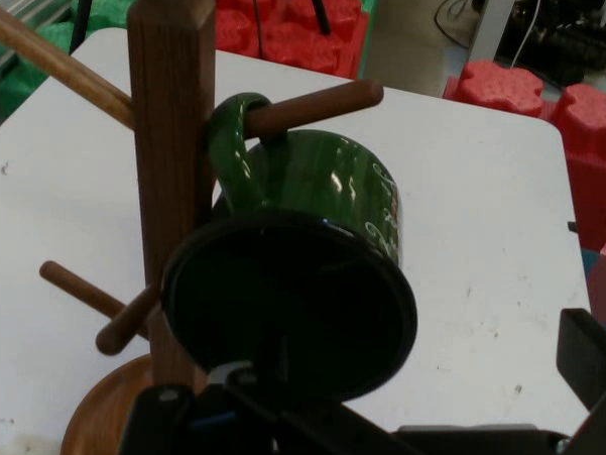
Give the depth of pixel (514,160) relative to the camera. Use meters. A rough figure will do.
0.68 meters
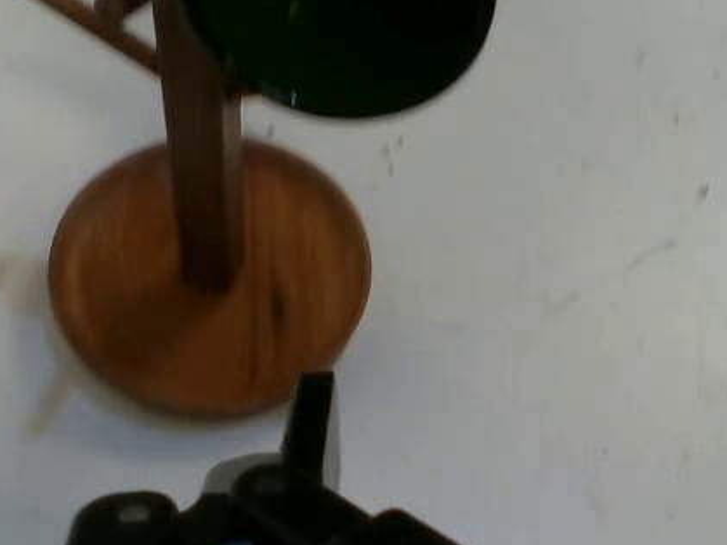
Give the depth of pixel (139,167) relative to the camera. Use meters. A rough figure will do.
0.51 meters
